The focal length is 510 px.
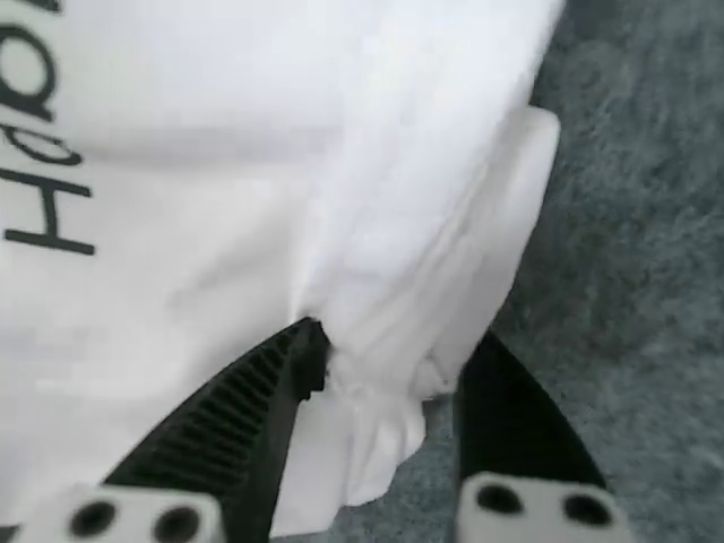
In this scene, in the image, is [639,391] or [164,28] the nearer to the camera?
[164,28]

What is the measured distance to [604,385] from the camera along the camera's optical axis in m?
0.130

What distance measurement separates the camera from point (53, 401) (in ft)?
0.460

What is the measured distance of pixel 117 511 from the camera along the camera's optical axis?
0.240ft

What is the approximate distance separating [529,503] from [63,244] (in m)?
0.107

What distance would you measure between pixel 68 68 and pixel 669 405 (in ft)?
0.513

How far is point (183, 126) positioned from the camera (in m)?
0.100

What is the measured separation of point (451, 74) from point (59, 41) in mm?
71

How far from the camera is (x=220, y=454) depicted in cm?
8.6

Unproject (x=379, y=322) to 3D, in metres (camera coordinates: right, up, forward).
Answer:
(0.006, -0.014, 0.121)

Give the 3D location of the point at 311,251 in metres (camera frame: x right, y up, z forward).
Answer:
(-0.010, 0.003, 0.117)

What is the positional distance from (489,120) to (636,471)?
111 millimetres

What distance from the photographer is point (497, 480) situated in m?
0.079

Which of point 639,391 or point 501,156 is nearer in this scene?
point 501,156

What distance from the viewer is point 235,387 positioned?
3.99 inches

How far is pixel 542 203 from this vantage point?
0.355 ft

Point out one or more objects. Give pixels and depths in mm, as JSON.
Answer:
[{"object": "white shirt", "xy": [204, 192], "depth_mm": 111}]
